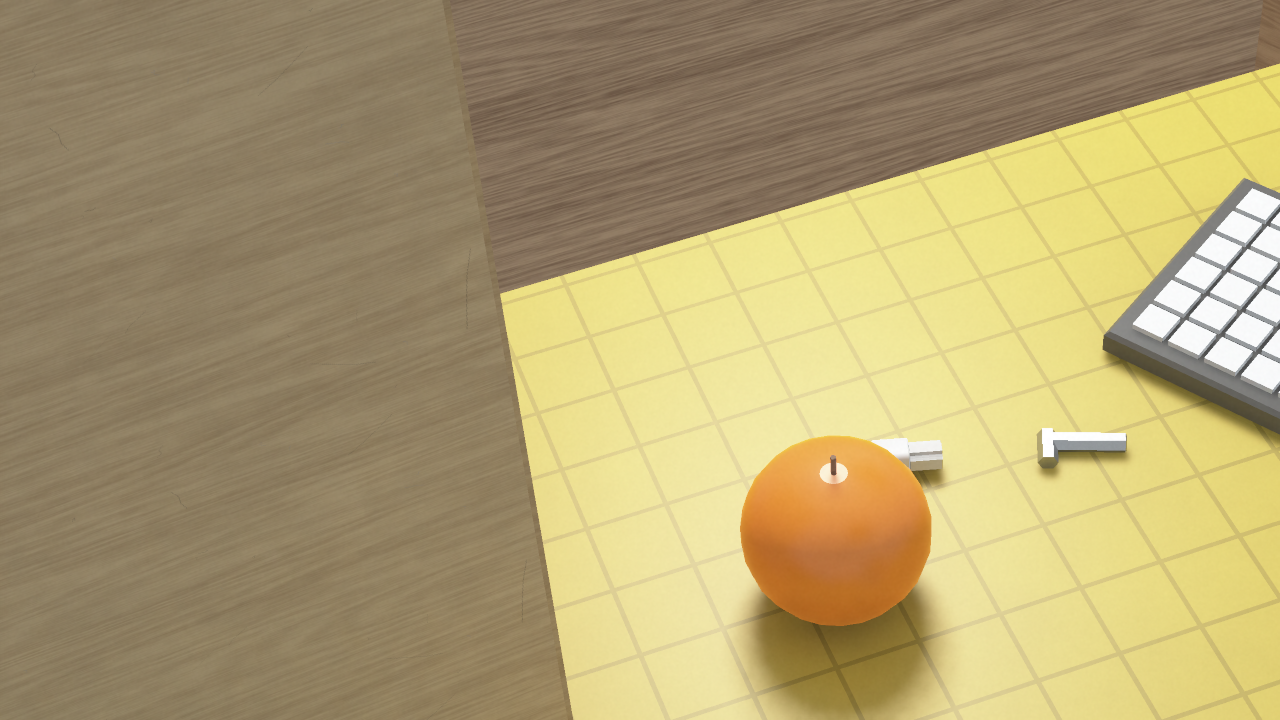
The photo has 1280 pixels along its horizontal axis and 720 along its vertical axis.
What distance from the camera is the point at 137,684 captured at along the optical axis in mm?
911

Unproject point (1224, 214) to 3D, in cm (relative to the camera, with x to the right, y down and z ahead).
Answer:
(28.4, -7.1, 122.7)

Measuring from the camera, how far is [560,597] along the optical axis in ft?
3.665

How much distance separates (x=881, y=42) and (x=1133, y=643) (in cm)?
168.0

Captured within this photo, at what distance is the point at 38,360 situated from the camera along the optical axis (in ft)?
2.593

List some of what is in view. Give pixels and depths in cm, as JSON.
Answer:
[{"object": "hex key", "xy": [1075, 444], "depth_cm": 114.5}]

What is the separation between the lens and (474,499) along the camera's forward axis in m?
0.918

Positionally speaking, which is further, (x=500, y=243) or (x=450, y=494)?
(x=500, y=243)

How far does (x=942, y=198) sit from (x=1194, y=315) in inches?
6.03

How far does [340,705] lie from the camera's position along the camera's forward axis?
966mm

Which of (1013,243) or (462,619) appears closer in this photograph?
(462,619)

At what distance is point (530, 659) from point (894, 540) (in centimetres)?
16.4

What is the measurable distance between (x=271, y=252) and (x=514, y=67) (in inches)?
76.07

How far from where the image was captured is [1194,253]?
1211 mm

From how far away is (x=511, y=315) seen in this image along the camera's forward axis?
1.239m

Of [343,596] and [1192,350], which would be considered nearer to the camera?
[343,596]

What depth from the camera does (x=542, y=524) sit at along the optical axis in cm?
114.7

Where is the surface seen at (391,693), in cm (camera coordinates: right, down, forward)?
(-9.6, 12.9, 97.4)
